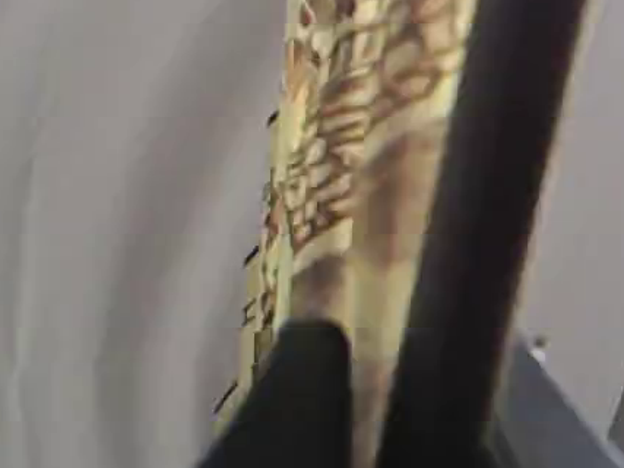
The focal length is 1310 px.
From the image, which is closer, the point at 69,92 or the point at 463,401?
the point at 463,401

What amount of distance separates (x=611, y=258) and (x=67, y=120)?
0.659 meters

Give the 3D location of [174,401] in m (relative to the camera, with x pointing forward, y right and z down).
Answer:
(1.544, -0.156, 0.189)

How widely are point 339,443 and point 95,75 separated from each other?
1250 mm

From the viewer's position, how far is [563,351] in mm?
1651

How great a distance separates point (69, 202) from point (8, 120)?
113 millimetres

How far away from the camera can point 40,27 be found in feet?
4.187

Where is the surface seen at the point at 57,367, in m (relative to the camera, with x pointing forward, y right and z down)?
(1.497, -0.280, 0.146)

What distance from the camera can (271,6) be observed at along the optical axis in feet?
4.334

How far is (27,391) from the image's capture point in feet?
4.960

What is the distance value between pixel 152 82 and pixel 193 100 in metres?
0.047

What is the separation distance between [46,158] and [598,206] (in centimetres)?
61.8

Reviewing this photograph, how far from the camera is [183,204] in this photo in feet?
4.617

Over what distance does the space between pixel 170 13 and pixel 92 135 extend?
0.491ft

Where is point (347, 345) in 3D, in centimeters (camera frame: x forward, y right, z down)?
(11.0, 0.3, 0.9)

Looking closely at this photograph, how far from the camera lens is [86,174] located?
4.489 ft

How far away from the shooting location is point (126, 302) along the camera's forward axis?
1461mm

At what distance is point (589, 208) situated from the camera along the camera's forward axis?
1.500 meters

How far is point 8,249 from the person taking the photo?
139.8cm
